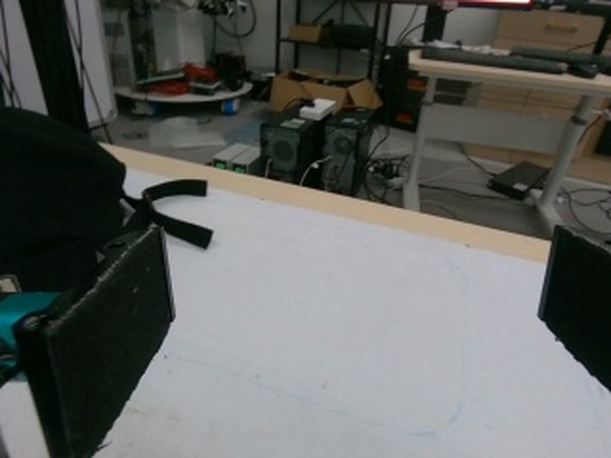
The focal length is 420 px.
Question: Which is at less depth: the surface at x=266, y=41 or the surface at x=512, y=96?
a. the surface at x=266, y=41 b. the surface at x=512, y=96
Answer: b. the surface at x=512, y=96

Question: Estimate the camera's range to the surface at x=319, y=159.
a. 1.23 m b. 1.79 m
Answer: b. 1.79 m

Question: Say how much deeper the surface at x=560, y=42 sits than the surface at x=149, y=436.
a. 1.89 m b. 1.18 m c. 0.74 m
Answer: a. 1.89 m

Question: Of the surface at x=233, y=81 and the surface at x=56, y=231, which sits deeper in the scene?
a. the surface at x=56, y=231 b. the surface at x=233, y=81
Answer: b. the surface at x=233, y=81

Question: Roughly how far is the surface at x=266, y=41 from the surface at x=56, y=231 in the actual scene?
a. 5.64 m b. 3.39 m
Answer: b. 3.39 m

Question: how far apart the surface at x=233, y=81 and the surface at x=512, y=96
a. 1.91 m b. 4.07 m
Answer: a. 1.91 m

